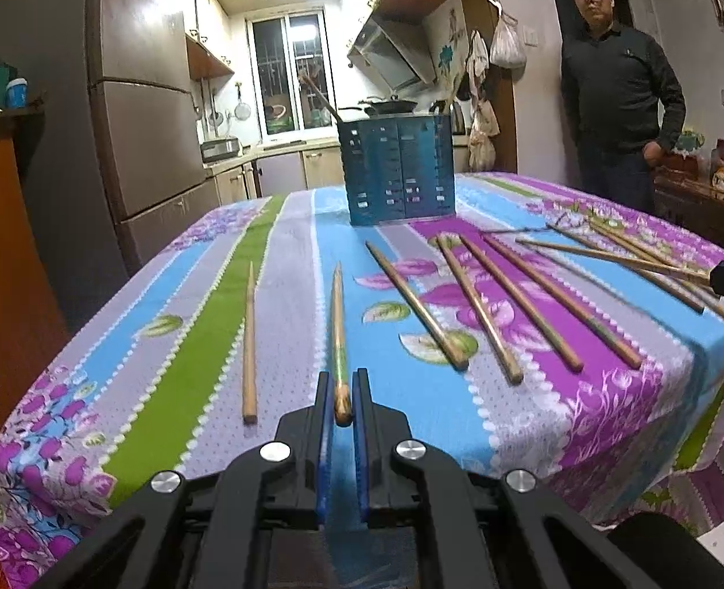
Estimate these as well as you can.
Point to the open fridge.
Not found.
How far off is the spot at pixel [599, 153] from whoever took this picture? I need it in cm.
111.8 cm.
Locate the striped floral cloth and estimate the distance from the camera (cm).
[158, 355], 21.9 cm
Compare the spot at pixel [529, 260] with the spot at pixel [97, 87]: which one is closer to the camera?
The spot at pixel [529, 260].
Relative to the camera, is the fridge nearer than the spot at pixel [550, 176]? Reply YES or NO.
YES.
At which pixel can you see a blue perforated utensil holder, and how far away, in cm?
[399, 172], 42.8 cm
